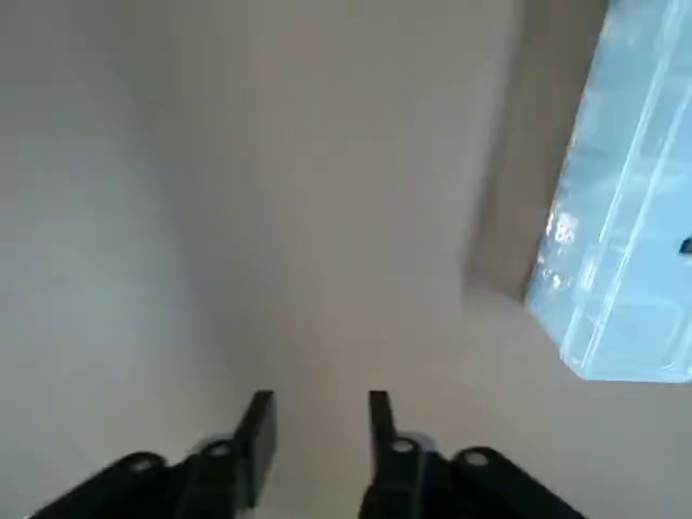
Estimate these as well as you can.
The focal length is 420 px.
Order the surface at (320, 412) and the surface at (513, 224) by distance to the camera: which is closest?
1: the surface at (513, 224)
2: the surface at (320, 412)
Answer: 1: the surface at (513, 224)
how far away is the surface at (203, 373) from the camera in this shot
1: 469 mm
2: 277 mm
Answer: 1: 469 mm
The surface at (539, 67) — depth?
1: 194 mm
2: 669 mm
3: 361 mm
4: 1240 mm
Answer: 3: 361 mm
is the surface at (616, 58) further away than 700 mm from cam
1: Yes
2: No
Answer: 2: No
